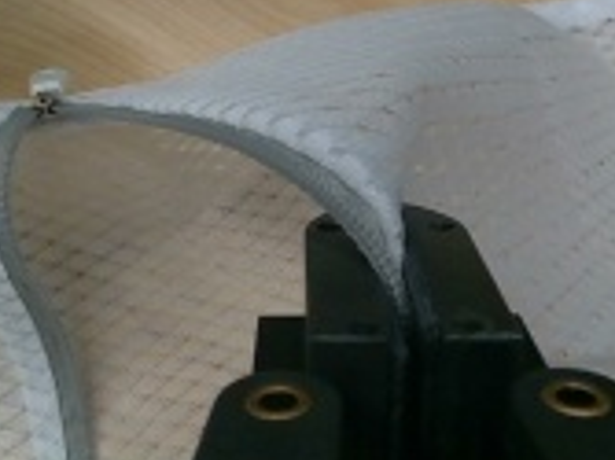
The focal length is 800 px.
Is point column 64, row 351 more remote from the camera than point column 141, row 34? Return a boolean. false
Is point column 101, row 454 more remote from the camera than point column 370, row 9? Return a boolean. false
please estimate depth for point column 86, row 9 around 285 mm
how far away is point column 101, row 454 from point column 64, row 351 around 28 mm
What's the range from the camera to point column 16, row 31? around 281 mm
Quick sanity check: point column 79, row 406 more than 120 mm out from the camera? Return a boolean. true
